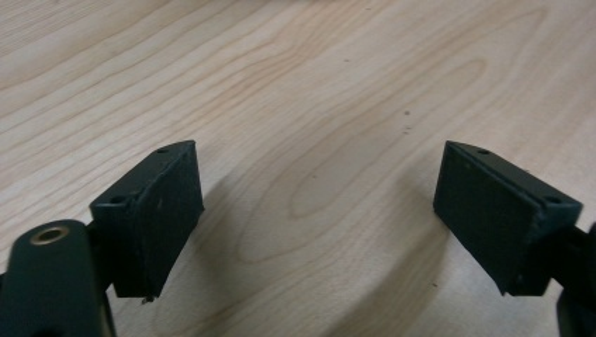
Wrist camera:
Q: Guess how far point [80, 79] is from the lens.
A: 0.122 metres
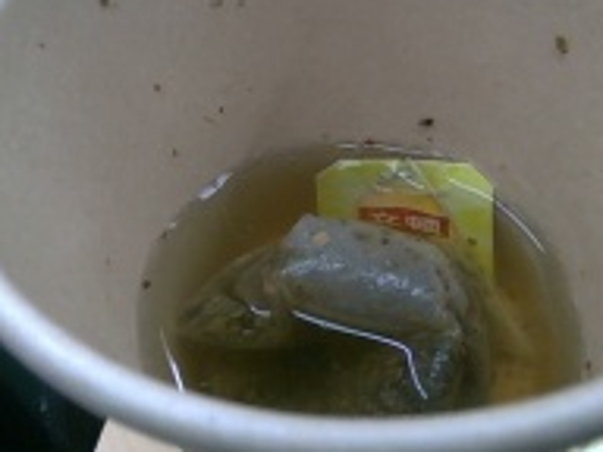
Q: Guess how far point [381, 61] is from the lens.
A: 0.119 metres
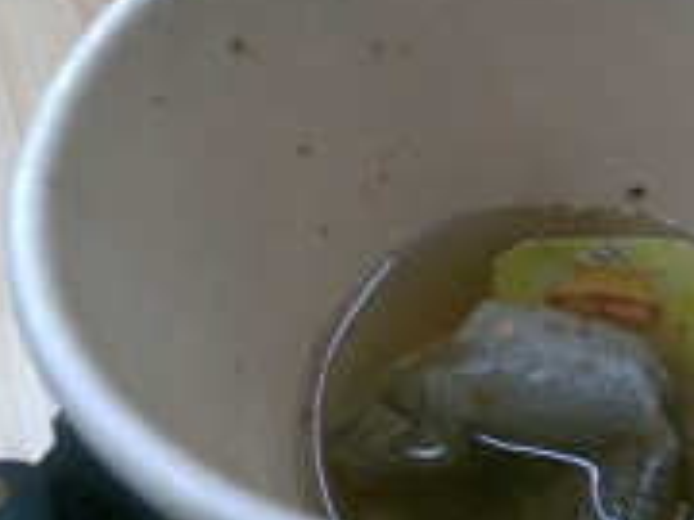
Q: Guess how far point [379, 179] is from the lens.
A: 0.118 metres
